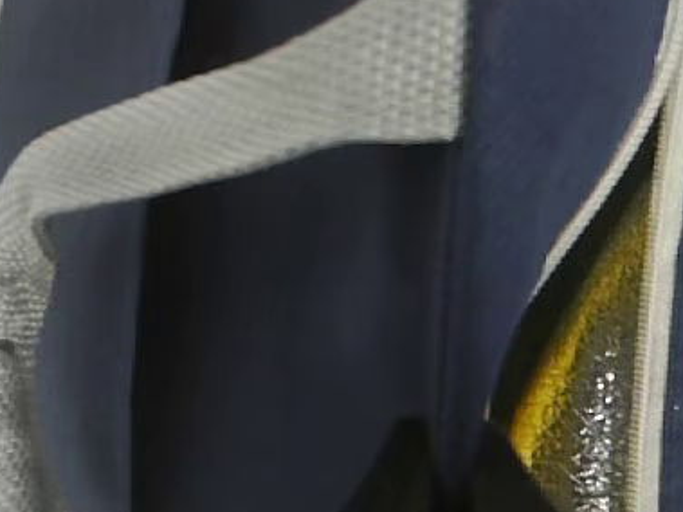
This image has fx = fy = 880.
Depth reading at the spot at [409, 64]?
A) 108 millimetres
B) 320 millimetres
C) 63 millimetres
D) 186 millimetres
A)
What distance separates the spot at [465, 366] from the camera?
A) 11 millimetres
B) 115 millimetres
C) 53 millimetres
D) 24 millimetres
B)
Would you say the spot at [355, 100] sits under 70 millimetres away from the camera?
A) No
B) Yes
A)
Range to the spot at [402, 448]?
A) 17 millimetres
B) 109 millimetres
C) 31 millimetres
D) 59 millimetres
B)
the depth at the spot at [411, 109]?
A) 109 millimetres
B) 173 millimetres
A)
